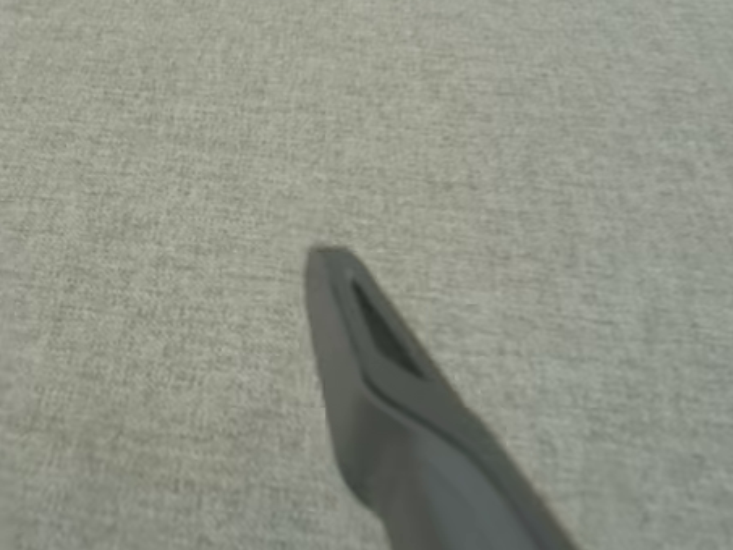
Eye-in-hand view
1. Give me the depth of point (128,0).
8.4 in
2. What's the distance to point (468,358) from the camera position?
6.0 in
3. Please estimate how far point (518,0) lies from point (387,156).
3.3 in
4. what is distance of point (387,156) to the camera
7.3 in
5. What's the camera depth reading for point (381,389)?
3.5 in
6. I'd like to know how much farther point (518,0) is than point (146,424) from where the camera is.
4.3 in
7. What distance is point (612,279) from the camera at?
6.8 in
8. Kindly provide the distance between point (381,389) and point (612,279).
3.8 in
